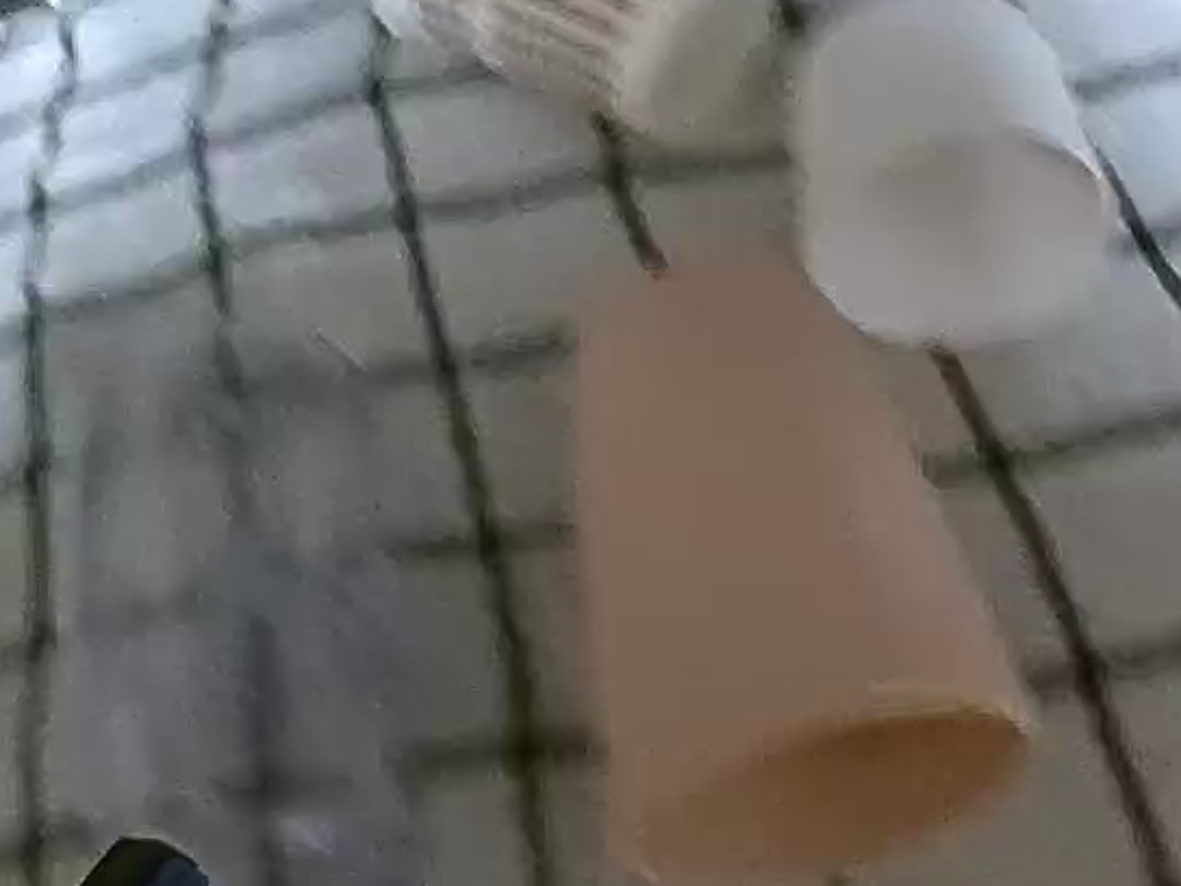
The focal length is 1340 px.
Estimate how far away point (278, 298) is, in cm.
34.0
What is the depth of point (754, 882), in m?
0.24
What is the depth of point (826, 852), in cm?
24.7
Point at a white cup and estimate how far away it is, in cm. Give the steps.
Pixel: (949, 181)
Edges: (799, 182), (1091, 154)
Size in pixels = √((1091 − 799)² + (182 − 154)²) = 293 px
True size ≈ 6.1 cm
Distance from the camera = focal length × true size ÷ size in pixels = 1340 × 6.1 ÷ 293 = 27.9 cm
